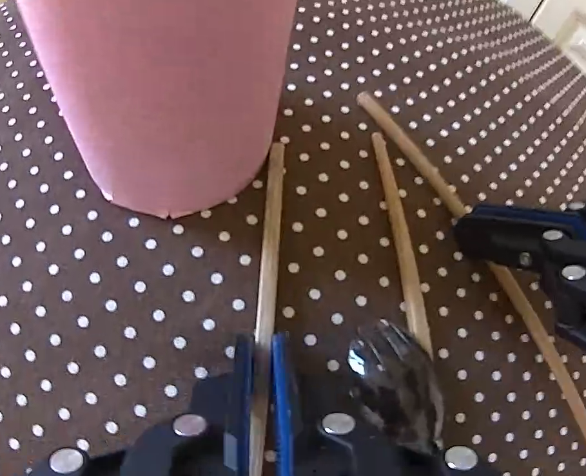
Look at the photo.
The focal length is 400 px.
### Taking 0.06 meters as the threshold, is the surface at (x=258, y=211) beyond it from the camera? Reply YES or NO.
YES

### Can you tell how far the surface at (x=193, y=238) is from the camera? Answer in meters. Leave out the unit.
0.142

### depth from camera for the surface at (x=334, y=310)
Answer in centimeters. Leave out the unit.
14.0

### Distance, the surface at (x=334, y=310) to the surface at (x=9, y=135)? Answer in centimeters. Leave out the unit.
16.5

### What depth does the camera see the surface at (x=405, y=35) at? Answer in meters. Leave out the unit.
0.223

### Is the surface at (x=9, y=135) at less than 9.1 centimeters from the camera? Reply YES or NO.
NO

